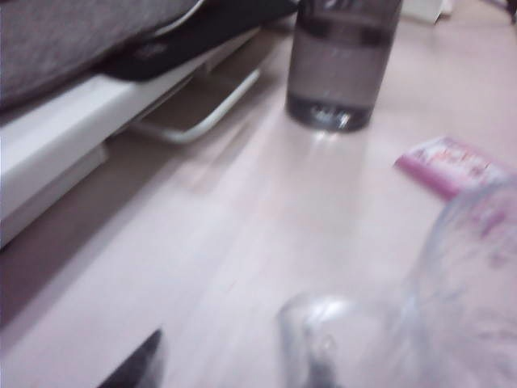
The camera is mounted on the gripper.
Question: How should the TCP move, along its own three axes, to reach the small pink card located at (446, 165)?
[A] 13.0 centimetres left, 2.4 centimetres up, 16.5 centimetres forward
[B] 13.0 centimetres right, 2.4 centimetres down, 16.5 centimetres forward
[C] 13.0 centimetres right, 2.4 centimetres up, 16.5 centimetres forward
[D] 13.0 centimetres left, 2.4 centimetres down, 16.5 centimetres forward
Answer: [B] 13.0 centimetres right, 2.4 centimetres down, 16.5 centimetres forward

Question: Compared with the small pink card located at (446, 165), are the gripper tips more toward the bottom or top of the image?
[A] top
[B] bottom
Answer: [B] bottom

